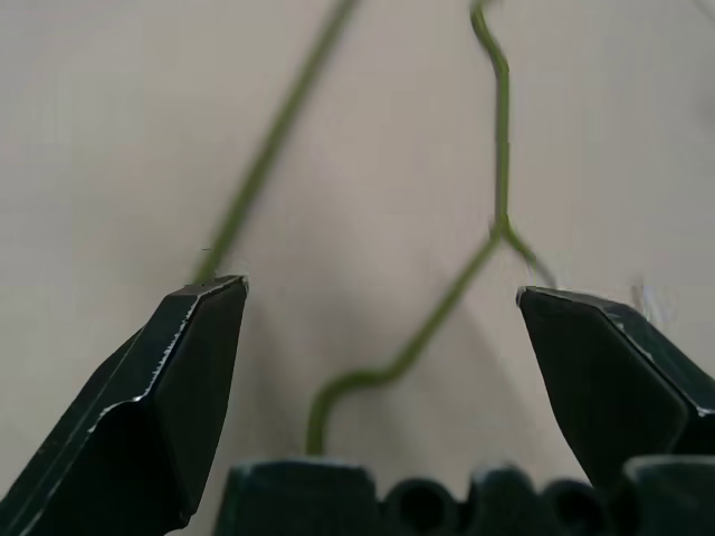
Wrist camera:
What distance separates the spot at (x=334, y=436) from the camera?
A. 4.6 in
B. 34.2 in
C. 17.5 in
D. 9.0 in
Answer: A
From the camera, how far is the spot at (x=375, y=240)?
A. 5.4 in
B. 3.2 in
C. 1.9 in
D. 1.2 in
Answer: A
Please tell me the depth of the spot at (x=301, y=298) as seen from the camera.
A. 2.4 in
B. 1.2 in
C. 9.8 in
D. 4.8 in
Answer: D
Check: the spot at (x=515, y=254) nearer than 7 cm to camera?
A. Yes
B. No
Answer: B
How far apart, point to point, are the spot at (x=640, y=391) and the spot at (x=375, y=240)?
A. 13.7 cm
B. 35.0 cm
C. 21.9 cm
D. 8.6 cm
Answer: D
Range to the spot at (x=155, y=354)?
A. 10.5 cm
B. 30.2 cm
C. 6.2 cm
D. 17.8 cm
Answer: C
